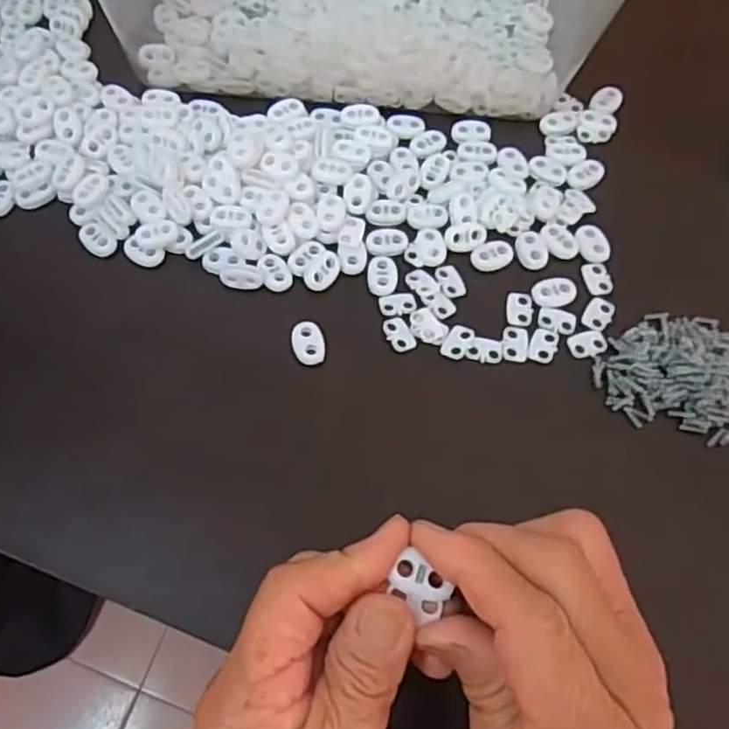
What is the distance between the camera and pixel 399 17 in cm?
41.8

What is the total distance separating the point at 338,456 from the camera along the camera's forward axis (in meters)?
0.33

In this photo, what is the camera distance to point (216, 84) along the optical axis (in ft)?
1.31

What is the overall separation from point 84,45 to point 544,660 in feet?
1.36

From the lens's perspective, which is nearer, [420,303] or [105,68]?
[420,303]

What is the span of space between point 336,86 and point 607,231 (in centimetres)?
17.4

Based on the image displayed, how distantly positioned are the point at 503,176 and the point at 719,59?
0.18 m

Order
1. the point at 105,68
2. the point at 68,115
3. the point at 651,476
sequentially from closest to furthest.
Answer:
the point at 651,476
the point at 68,115
the point at 105,68

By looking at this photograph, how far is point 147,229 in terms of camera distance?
1.143 feet

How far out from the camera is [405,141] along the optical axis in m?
0.40

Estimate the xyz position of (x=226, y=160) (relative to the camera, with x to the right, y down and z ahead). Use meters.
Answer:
(-0.074, -0.110, 0.360)

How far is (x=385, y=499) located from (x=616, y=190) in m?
0.22

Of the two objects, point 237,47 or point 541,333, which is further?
point 237,47

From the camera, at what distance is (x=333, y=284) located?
355mm

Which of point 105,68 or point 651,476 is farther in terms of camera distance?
point 105,68

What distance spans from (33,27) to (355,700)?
0.43m

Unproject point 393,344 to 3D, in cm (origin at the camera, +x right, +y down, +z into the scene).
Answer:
(1.4, -1.0, 34.2)

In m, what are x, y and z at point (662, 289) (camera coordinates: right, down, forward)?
(0.156, -0.040, 0.374)

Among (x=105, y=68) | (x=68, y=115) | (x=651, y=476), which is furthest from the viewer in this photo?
(x=105, y=68)

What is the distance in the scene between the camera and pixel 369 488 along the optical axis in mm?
332

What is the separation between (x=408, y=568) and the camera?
0.744ft

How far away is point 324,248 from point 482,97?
5.47 inches

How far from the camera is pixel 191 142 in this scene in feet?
1.22
